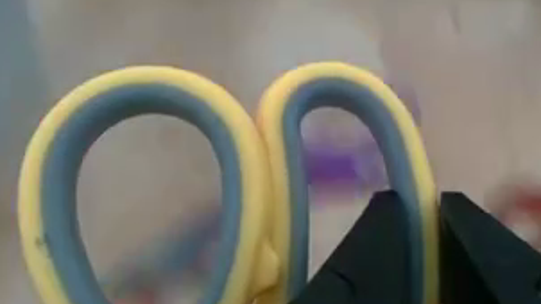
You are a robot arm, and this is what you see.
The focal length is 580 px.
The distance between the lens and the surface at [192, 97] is 0.100 m.
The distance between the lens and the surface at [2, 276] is 0.286 m.
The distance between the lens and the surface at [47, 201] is 0.098 m.
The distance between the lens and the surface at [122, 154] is 0.339 m.
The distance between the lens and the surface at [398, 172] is 0.102 m.
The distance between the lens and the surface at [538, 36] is 0.423 m.
